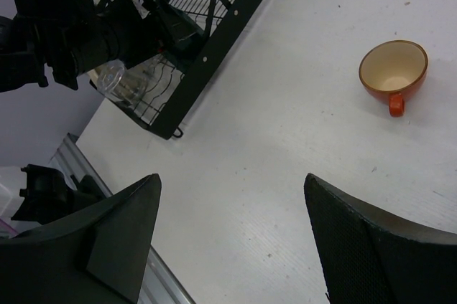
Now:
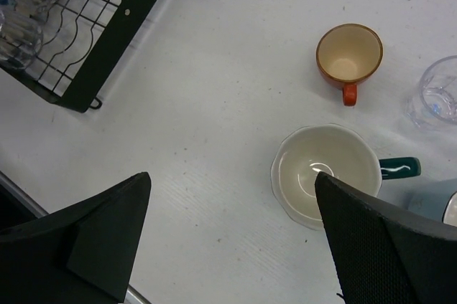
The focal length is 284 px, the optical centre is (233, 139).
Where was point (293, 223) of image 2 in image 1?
hidden
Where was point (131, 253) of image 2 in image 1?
on the gripper
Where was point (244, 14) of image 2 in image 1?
[301, 51]
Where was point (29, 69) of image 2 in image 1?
[136, 110]
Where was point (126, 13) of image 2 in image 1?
[203, 60]
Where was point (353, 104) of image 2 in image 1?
[401, 114]
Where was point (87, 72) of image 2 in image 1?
[172, 105]
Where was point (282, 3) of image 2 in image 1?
[334, 38]
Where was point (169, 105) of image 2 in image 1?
[234, 132]
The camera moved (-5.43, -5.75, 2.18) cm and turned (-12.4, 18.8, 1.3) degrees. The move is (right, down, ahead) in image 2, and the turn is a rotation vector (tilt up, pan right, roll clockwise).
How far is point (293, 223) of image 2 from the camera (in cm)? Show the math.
Match in image 1: hidden, so can't triangulate
Estimated depth ≈ 32.4 cm
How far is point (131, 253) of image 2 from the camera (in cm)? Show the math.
Match in image 1: it moves with the camera, so can't triangulate
Estimated depth ≈ 12.2 cm
